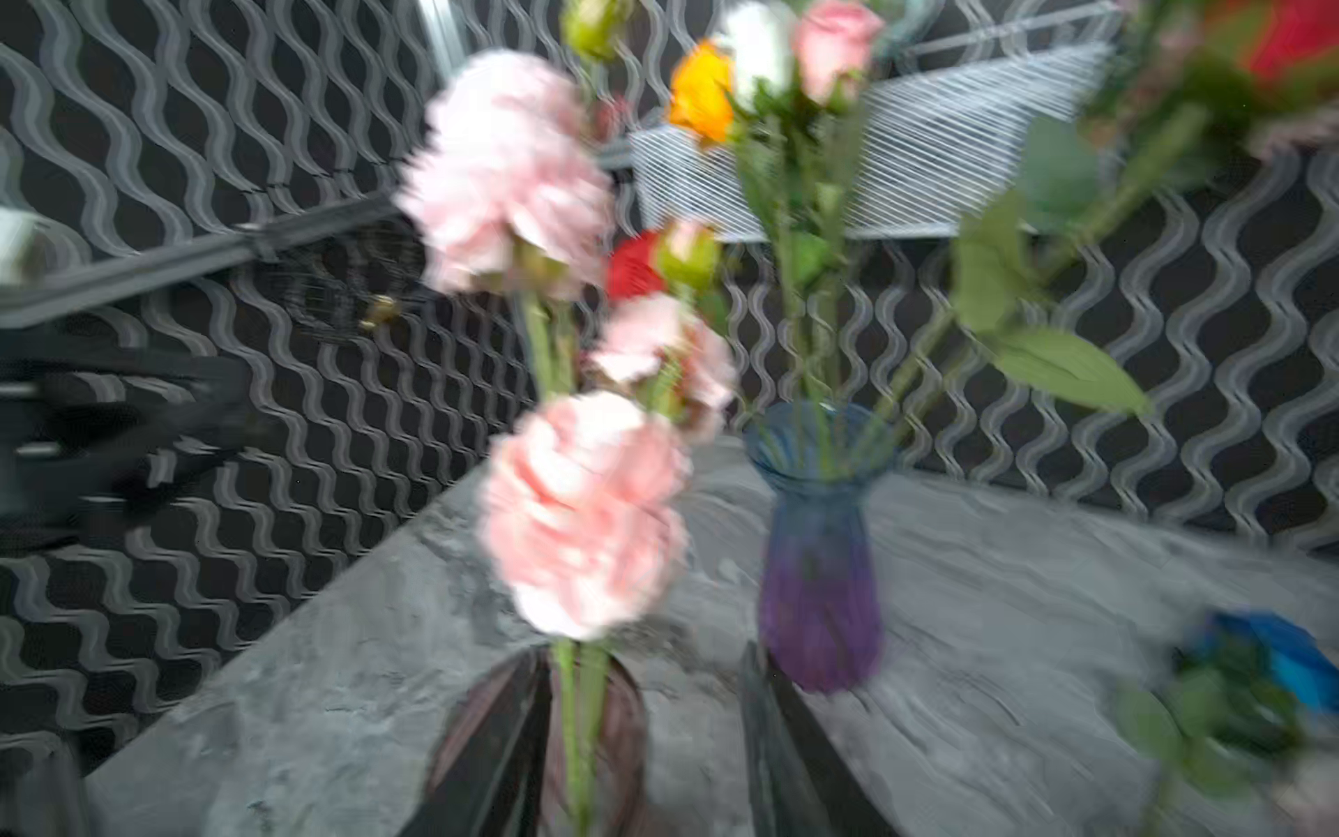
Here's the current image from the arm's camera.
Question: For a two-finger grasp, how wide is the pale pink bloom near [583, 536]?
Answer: Around 2.6 in.

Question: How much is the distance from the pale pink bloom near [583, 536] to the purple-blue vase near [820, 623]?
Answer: Around 12.3 in.

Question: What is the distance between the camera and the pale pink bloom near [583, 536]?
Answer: Around 5.7 in.

